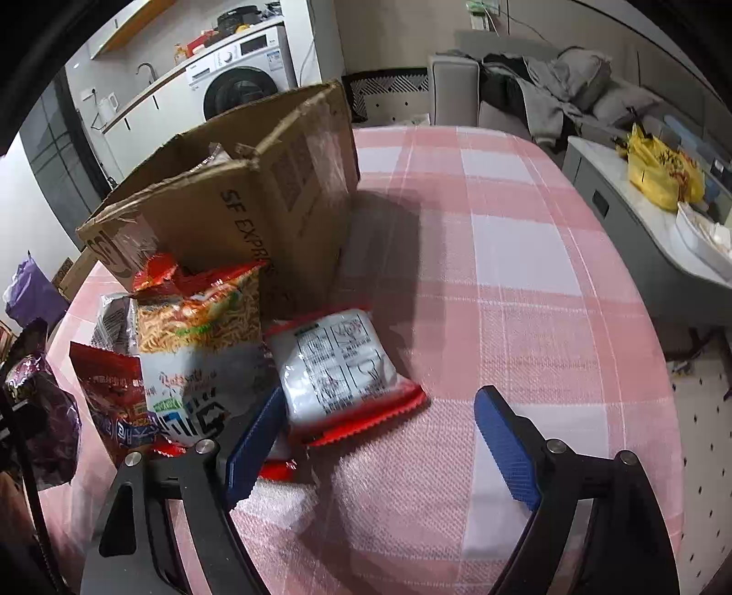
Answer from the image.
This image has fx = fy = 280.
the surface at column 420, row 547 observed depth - 0.10 meters
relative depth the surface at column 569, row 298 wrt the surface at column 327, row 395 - 0.05 meters
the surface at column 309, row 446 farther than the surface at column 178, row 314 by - 0.03 meters
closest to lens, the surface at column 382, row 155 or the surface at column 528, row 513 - The surface at column 528, row 513
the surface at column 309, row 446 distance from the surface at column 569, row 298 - 0.21 meters
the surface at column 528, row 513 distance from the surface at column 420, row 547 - 0.06 meters
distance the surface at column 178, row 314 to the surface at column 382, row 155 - 0.33 meters
